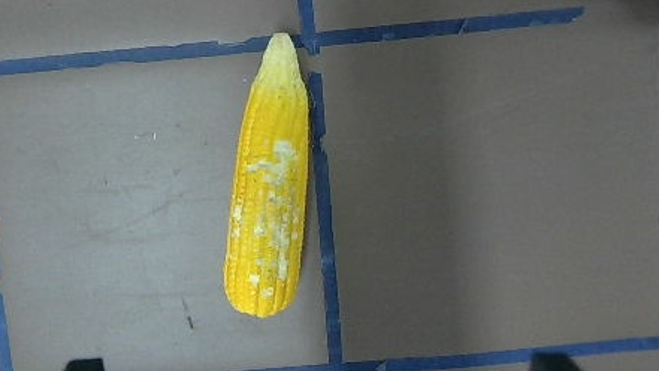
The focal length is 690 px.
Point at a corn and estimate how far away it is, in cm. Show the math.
Pixel: (269, 199)
Edges: (257, 316), (285, 35)
Apparent size = sqrt((285 - 257)**2 + (316 - 35)**2) = 282 px
Actual size ~ 18.6 cm
Depth = focal length * actual size / apparent size = 690 * 18.6 / 282 = 45.5 cm
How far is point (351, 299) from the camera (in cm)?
50.3
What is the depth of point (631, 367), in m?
0.505
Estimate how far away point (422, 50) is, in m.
0.476
